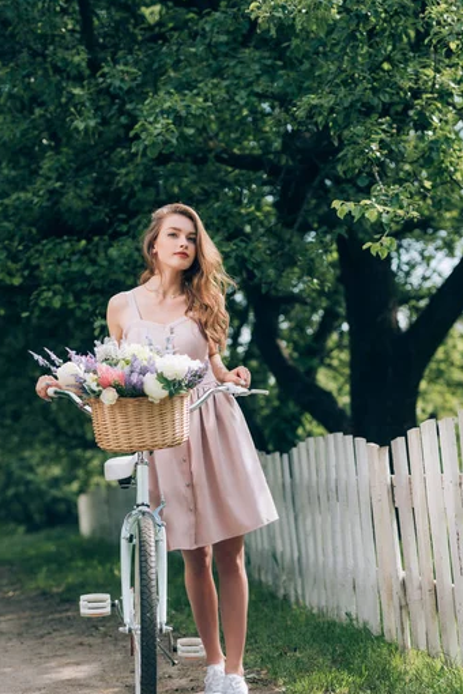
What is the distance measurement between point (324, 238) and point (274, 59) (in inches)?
56.9

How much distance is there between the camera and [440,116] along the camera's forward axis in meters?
7.09

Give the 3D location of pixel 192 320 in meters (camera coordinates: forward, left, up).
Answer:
(4.96, 0.18, 0.12)

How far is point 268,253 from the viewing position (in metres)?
8.59

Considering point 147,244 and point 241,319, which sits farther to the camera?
point 241,319

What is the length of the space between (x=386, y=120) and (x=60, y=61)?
2921mm

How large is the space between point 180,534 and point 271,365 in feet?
23.4

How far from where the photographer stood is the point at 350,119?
709cm

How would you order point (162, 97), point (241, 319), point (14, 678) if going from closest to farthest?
1. point (14, 678)
2. point (162, 97)
3. point (241, 319)

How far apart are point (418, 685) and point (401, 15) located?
13.6 feet

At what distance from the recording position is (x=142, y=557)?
14.1 ft

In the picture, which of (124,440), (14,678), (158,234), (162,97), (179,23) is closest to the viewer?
(124,440)

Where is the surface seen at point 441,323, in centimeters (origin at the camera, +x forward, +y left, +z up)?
(1027, -197, 22)

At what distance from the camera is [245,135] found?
873 cm

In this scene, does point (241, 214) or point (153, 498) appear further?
point (241, 214)

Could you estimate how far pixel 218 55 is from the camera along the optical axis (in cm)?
830

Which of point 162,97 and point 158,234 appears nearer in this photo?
point 158,234

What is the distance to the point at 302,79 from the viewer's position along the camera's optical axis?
24.9ft

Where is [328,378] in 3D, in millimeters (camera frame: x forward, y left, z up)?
(17186, -1530, -503)

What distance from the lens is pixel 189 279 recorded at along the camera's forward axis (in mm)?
5086

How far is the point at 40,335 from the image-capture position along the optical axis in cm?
1180

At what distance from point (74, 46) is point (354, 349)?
3.84 metres

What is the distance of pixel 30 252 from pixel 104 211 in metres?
0.71
